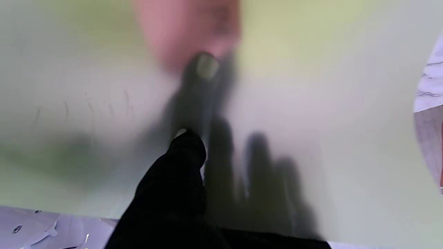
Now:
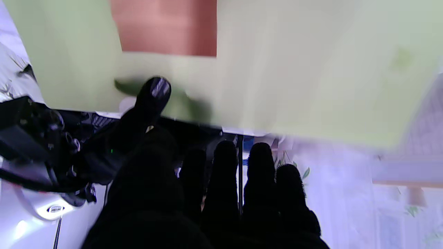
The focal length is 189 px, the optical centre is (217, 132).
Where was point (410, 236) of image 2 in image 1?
out of view
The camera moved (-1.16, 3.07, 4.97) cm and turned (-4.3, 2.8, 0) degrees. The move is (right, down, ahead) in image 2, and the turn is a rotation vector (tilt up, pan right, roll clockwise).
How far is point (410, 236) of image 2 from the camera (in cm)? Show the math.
Same point in image 1: out of view, so can't triangulate
Estimated depth ≈ 37.8 cm
